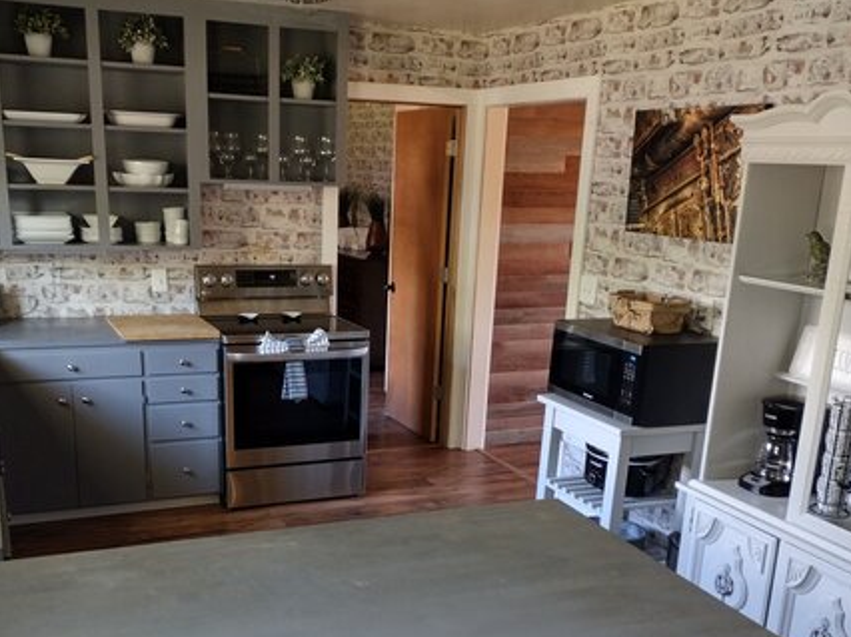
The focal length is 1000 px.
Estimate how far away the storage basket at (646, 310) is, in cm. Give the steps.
Edge pixels: (610, 304), (690, 315)
True size ≈ 33.1 cm
Apparent size = √((690 − 610)² + (315 − 304)²) = 81 px
Distance from the camera = focal length × true size / apparent size = 1000 × 33.1 / 81 = 408.6 cm
